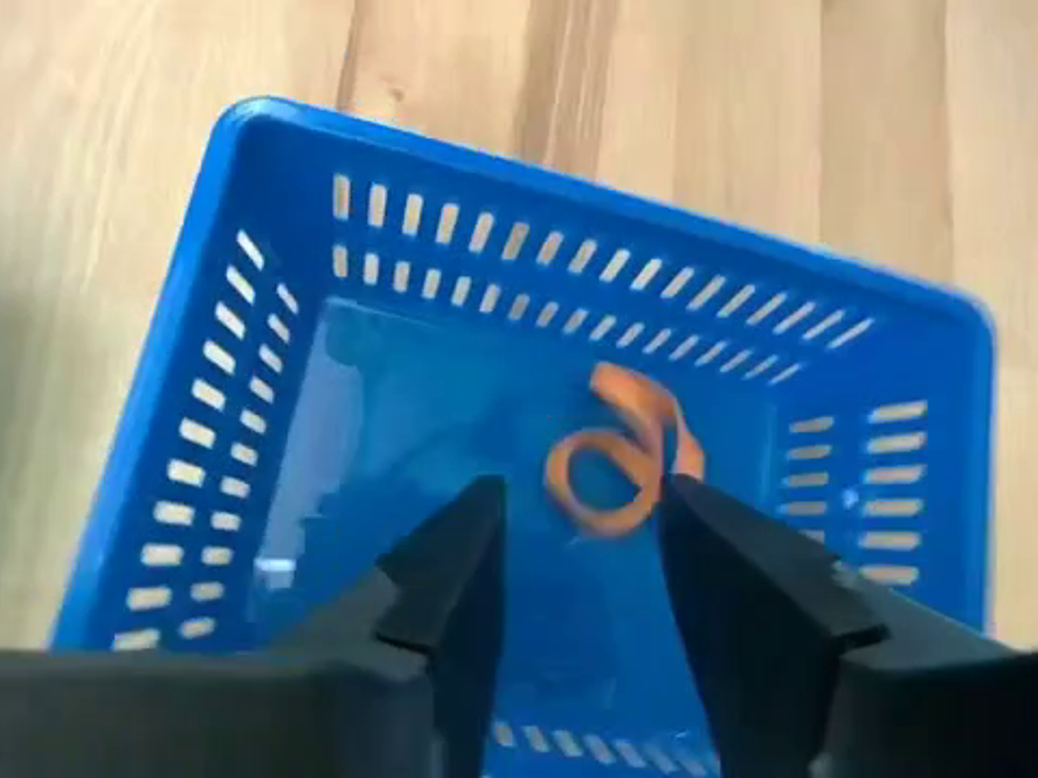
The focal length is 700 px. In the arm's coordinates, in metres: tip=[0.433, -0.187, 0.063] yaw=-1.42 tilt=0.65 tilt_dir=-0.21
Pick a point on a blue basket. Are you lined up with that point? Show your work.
Blue basket: pixel (256, 325)
Where the gripper would land, going straight down: (495, 538)
Gap right in the image ~ -0.055 m
Gap up in the image ~ 0.039 m
Image right, in the arm's axes = (cos(yaw), sin(yaw)) = (cos(-1.42), sin(-1.42)) = (0.150, -0.989)
Image up, in the arm's axes = (-sin(yaw), cos(yaw)) = (0.989, 0.150)
Move = gap right * image right + gap up * image up = -0.055 * (0.150, -0.989) + 0.039 * (0.989, 0.150) = (0.030, 0.060) m
Goal = tip + move = (0.433, -0.187) + (0.030, 0.060) = (0.463, -0.127) m
Distance to move = sqrt(0.030**2 + 0.060**2) = 0.067 m
Lined up (within 0.02 m)? 0.067 >= 0.02, so no
